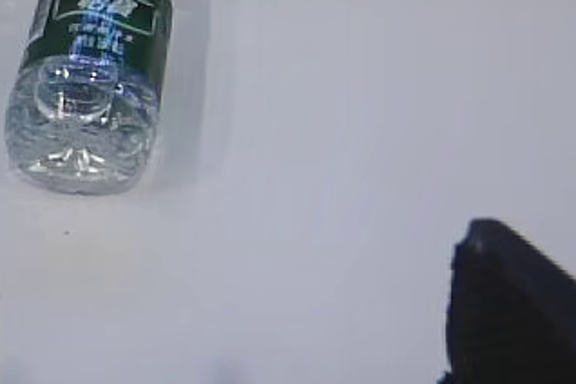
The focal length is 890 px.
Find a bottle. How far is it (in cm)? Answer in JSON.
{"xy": [82, 115], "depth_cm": 33.6}
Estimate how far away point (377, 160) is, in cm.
39.0
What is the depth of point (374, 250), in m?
0.36
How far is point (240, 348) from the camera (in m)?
0.34
